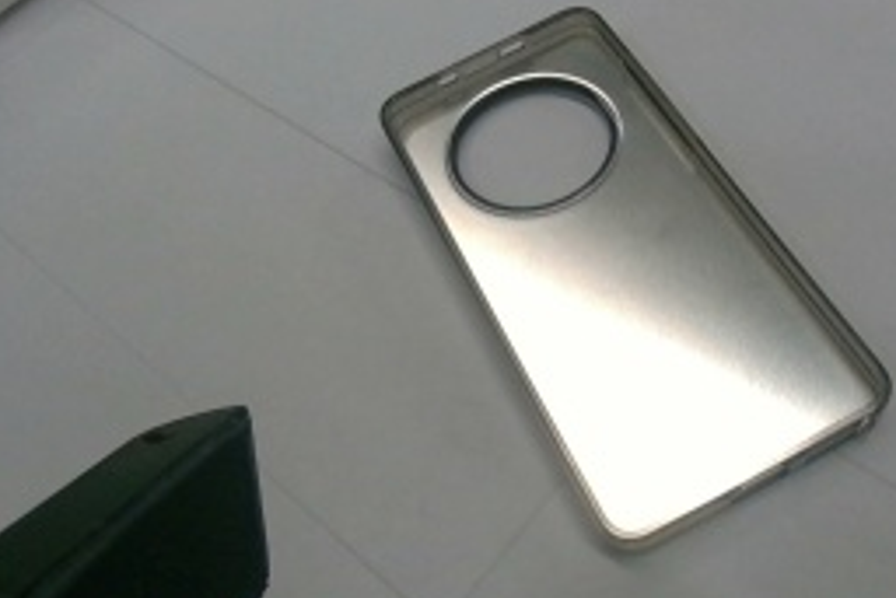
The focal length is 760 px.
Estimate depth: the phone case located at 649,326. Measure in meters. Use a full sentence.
The phone case located at 649,326 has a depth from the camera of 0.209 meters.
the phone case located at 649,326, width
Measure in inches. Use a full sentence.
The span of the phone case located at 649,326 from edge to edge is 3.2 inches.
